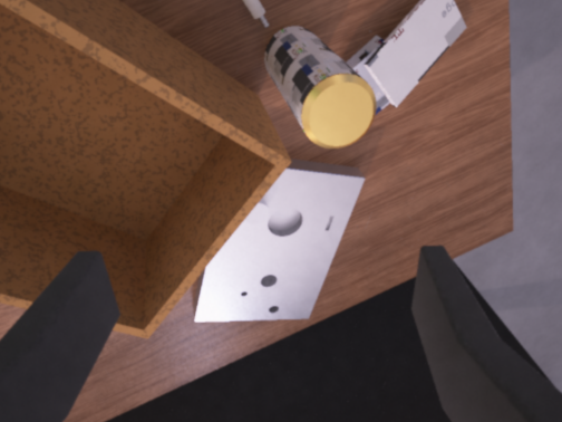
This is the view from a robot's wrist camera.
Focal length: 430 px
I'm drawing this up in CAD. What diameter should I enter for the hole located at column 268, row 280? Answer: 2 cm
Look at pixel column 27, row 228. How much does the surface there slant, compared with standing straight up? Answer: 0 degrees
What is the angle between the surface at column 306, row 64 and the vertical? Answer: 0 degrees
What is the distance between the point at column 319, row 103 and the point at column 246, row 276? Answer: 28 cm
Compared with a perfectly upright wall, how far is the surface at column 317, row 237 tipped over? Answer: 90 degrees
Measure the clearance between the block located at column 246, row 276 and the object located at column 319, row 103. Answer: 8 cm
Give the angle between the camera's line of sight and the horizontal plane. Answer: 52 degrees
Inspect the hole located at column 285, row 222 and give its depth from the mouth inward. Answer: 1 cm
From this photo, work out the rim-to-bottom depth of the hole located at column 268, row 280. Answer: 1 cm
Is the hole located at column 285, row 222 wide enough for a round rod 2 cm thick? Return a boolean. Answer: true
